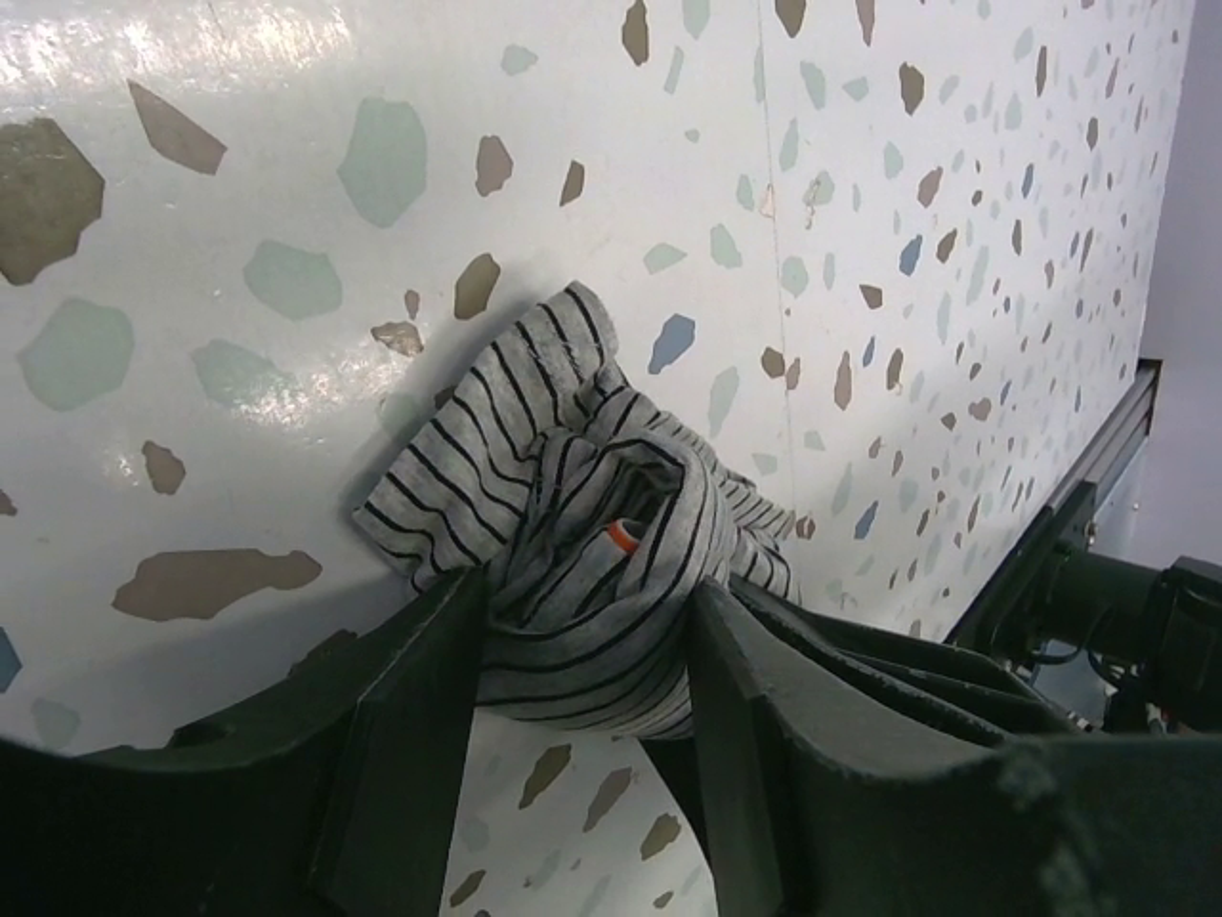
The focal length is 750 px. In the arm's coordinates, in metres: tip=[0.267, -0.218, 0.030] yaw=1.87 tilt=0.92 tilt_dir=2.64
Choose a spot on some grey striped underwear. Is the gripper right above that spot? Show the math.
Grey striped underwear: pixel (548, 478)
Spot straight below the gripper: (582, 587)
Offset right in the picture ≈ -0.001 m
Offset up in the picture ≈ 0.021 m
Picture right, in the arm's axes = (cos(yaw), sin(yaw)) = (cos(1.87), sin(1.87)) = (-0.295, 0.956)
Picture up, in the arm's axes = (-sin(yaw), cos(yaw)) = (-0.956, -0.295)
Move = offset right × picture right + offset up × picture up = -0.001 × (-0.295, 0.956) + 0.021 × (-0.956, -0.295) = (-0.020, -0.007) m
New position = tip + move = (0.267, -0.218) + (-0.020, -0.007) = (0.247, -0.225) m
Distance to move = √((-0.020)² + (-0.007)²) = 0.021 m
Lined up (within 0.02 m)? 0.021 ≥ 0.02, so no
